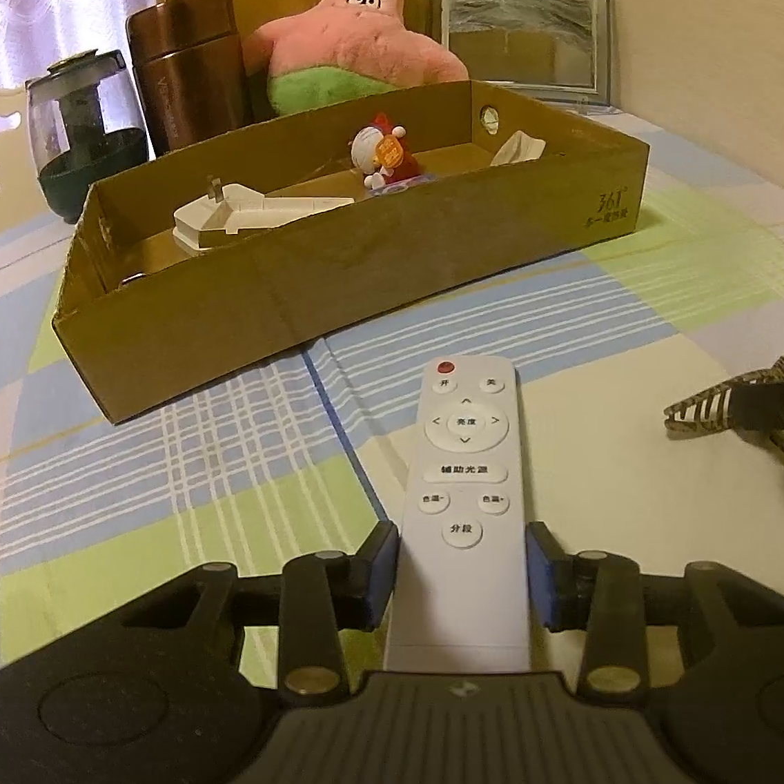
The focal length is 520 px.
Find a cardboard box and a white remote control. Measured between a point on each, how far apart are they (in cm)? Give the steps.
Cardboard box: pixel (409, 259), depth: about 24.2 cm
White remote control: pixel (464, 480), depth: about 16.7 cm
Gap in the image plane: about 9.9 cm
Depth gap = 24.2 - 16.7 = 7.5 cm
Straight-line distance = sqrt(gap in the image plane^2 + depth gap^2) = sqrt(9.9^2 + 7.5^2) = 12.4 cm
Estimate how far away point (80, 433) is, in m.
0.203
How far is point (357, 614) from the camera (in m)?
0.100
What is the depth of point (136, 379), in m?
0.200
